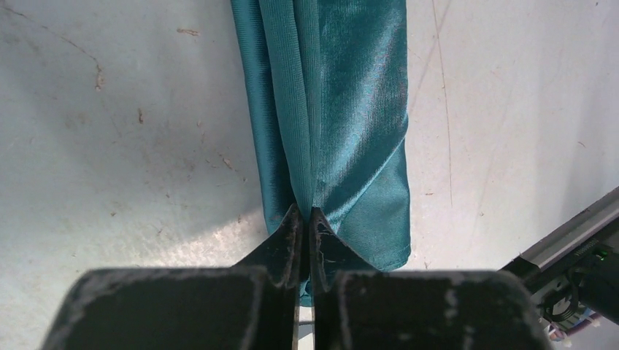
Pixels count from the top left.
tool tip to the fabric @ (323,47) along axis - 51 millimetres
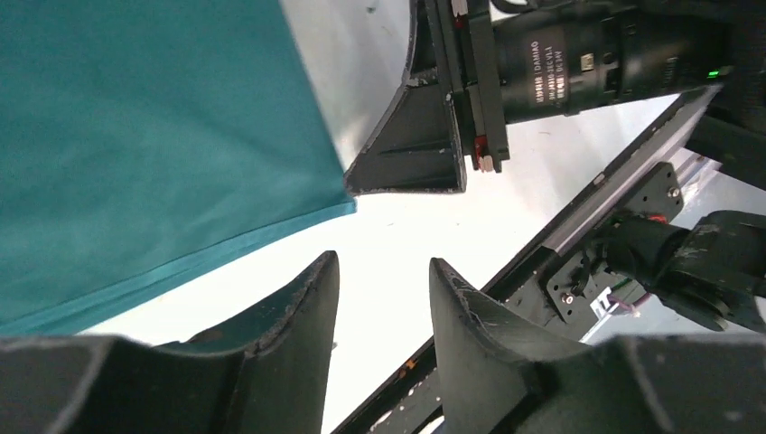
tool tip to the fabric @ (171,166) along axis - 102 millimetres
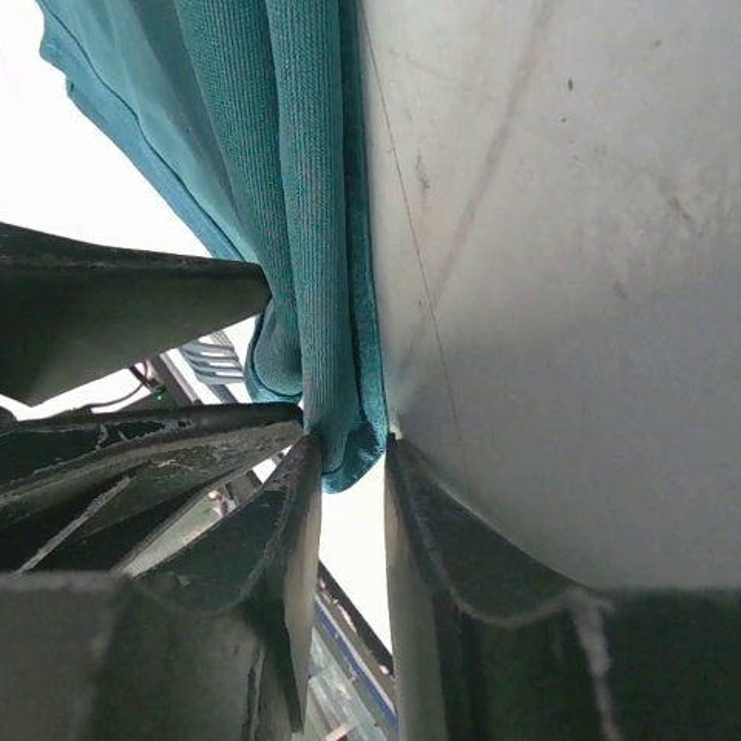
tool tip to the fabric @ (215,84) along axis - 28 millimetres
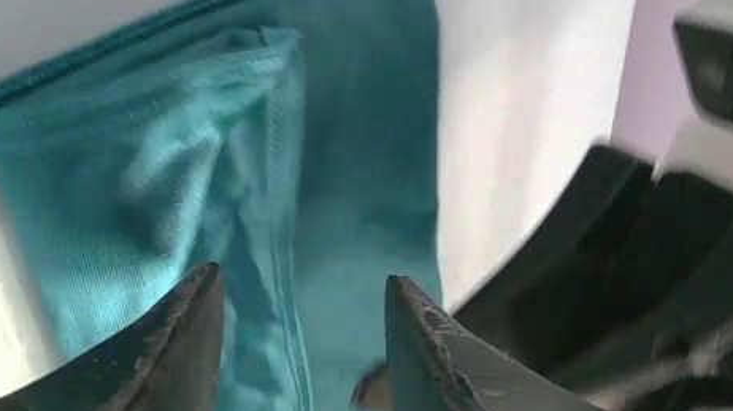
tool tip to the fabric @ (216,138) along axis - 37 millimetres
